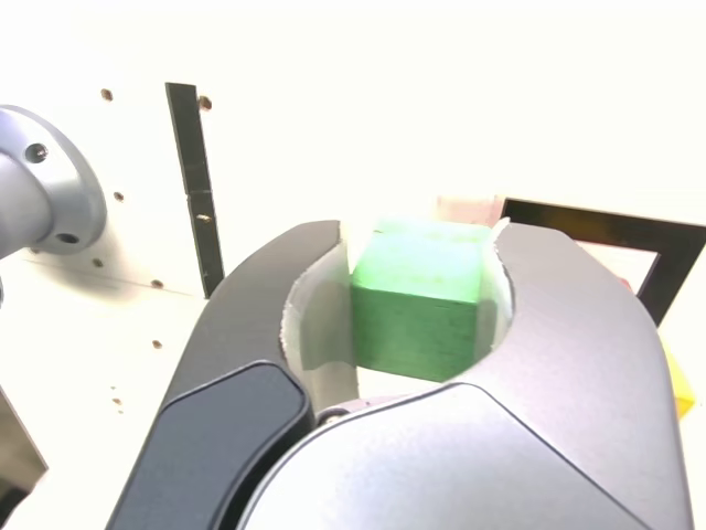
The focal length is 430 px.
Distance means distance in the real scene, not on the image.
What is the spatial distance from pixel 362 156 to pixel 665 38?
5.44 inches

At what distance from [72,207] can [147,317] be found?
0.105m

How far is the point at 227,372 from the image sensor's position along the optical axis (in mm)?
73

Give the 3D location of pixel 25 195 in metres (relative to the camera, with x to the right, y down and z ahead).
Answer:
(-0.199, -0.043, 0.262)

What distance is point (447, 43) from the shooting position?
0.633 ft

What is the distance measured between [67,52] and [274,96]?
0.416 ft

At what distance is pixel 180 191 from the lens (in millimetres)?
273

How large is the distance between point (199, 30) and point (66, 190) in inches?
5.51

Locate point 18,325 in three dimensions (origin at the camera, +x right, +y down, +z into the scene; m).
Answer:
(-0.312, 0.056, 0.401)

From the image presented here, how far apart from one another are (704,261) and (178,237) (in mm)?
306

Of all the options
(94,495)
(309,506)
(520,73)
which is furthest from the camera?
(94,495)

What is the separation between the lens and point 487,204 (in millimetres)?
227

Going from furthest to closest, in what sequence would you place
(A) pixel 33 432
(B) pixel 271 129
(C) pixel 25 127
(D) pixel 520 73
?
(A) pixel 33 432
(C) pixel 25 127
(B) pixel 271 129
(D) pixel 520 73

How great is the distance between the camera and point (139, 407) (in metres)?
0.421

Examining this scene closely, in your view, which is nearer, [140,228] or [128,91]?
[128,91]

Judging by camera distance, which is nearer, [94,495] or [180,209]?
[180,209]

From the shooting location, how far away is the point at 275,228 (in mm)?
268

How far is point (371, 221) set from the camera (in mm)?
250

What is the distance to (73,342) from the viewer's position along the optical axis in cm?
39.3

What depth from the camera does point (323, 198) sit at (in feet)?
0.818

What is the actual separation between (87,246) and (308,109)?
20.1 centimetres

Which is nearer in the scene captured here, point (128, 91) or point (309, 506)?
point (309, 506)

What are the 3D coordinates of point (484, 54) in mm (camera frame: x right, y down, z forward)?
(61, -94, 191)
